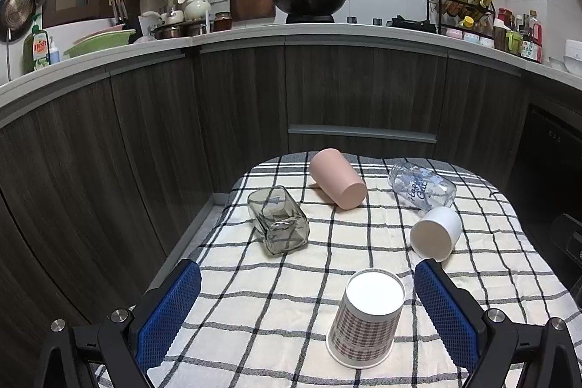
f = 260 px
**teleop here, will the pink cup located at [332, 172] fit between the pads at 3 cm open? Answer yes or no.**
no

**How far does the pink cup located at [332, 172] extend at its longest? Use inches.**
approximately 4.8 in

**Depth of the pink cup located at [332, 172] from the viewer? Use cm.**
approximately 44.8 cm

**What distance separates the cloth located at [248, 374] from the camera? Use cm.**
approximately 20.5 cm

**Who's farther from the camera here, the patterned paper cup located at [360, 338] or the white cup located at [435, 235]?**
the white cup

